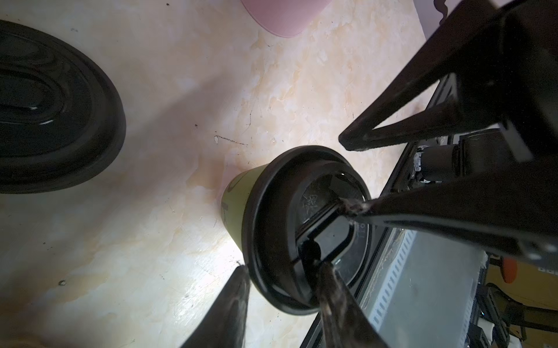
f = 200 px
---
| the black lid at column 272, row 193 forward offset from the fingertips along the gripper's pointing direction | 2 centimetres |
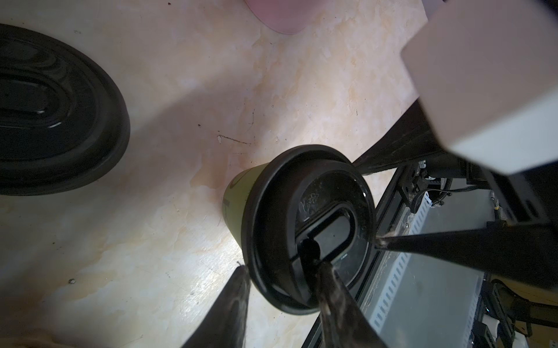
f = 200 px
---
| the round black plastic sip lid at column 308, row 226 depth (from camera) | 9 centimetres |
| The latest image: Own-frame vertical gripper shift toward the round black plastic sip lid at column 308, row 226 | up |
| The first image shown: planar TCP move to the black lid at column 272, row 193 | 0 centimetres left / 3 centimetres up |
